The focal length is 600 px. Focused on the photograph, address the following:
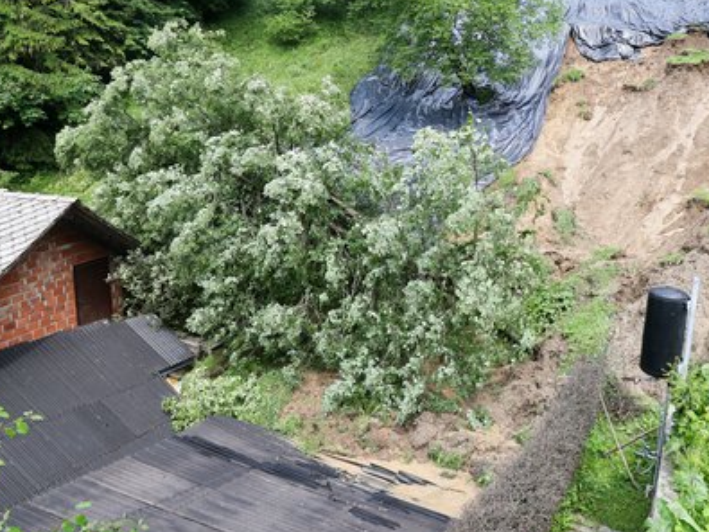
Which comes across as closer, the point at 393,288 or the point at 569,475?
the point at 569,475

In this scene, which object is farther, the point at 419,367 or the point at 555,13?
the point at 555,13

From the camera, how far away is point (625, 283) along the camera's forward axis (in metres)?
9.34

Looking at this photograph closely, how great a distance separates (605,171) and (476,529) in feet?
33.7

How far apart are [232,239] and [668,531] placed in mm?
7566

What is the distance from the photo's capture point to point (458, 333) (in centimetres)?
872

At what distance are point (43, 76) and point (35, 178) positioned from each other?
288 centimetres

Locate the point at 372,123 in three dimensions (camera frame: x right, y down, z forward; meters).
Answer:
(0.51, -3.78, 15.69)

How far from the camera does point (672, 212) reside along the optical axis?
11.0 m

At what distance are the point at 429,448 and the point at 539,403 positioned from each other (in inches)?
60.4

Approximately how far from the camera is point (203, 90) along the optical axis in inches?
421

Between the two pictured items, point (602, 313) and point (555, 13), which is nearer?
point (602, 313)

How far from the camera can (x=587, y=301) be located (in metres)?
9.31

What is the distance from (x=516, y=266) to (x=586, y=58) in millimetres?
9228

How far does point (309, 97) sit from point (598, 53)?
892 centimetres

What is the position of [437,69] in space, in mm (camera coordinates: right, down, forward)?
(2084, -4922, 14604)

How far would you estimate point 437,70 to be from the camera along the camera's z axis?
15.3 m

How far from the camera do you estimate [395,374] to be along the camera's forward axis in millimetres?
8370

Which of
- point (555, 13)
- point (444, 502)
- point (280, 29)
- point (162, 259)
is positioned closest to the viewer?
point (444, 502)

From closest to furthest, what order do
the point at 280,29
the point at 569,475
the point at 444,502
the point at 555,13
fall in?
the point at 569,475 → the point at 444,502 → the point at 555,13 → the point at 280,29

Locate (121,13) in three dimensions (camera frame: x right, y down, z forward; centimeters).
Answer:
(-701, -770, 1879)

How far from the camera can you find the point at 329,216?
9513 mm

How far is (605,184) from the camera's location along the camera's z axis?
1236cm
